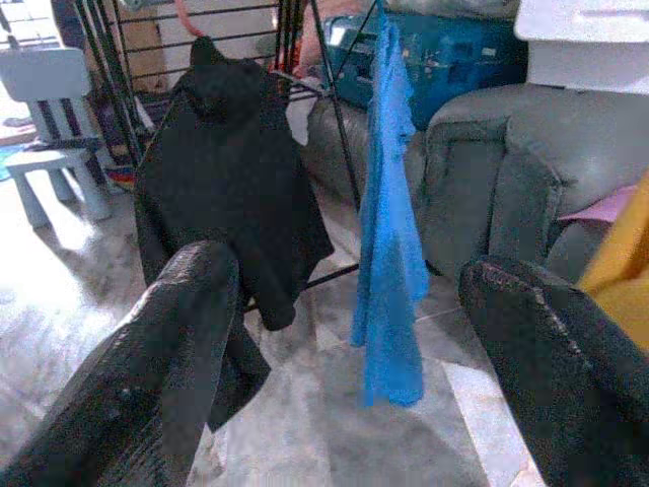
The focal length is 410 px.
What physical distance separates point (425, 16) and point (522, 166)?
1.774ft

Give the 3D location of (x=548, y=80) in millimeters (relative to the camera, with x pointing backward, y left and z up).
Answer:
(-942, -518, 373)

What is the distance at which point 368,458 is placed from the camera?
2.688ft

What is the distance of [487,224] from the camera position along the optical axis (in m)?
0.960

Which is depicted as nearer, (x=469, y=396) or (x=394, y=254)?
(x=394, y=254)

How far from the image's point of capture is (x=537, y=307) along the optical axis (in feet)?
0.241

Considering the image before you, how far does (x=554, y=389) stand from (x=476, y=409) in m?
0.923

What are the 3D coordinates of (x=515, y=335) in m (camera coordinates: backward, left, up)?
(-0.079, -0.037, -0.018)

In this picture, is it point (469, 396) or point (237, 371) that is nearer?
point (237, 371)

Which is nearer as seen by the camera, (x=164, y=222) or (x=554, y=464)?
(x=554, y=464)

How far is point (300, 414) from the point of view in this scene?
2.974 ft

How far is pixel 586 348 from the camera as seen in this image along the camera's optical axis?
63 mm

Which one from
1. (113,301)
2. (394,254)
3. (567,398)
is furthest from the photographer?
(113,301)

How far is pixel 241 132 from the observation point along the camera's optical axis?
0.534m

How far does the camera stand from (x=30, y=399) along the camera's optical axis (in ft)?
3.170

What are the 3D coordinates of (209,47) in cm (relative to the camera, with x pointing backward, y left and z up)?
(-49.6, 13.9, 23.6)

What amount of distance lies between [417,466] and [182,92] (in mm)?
775

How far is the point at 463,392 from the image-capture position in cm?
91.3

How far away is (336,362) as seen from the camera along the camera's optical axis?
1.012m

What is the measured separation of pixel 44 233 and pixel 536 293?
6.169ft

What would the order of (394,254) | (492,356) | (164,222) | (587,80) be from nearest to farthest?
(492,356) < (164,222) < (394,254) < (587,80)

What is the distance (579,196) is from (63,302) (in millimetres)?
1379

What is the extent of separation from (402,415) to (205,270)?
907 mm
